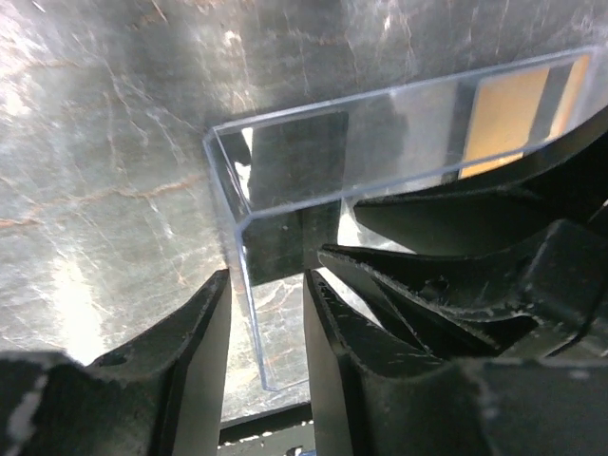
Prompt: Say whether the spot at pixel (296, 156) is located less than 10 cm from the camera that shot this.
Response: Nope

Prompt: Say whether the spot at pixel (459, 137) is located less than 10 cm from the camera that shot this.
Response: Nope

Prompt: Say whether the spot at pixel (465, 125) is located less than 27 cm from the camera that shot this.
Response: Yep

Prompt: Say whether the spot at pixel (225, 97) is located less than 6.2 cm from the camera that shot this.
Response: Nope

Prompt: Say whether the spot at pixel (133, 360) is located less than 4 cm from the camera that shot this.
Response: Nope

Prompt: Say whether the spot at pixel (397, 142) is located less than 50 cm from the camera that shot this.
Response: Yep

